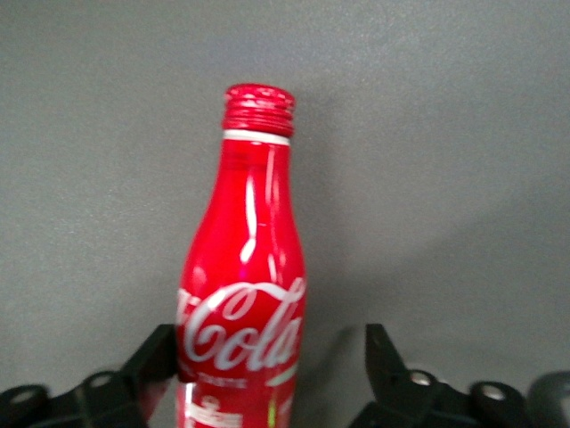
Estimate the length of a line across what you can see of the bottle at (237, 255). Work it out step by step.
Real span ≈ 4.3 cm
Edge pixels: (188, 255), (302, 255)
Span in the image = 302 − 188 = 114 px
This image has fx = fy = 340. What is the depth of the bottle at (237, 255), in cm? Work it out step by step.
Distance from the camera = focal length × real span / span in the image = 340 × 4.3 / 114 = 12.8 cm
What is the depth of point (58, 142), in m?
0.165
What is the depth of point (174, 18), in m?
0.159
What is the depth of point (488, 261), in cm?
16.3
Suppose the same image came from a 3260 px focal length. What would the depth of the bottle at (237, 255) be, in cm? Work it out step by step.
Distance from the camera = focal length × real span / span in the image = 3260 × 4.3 / 114 = 123.0 cm
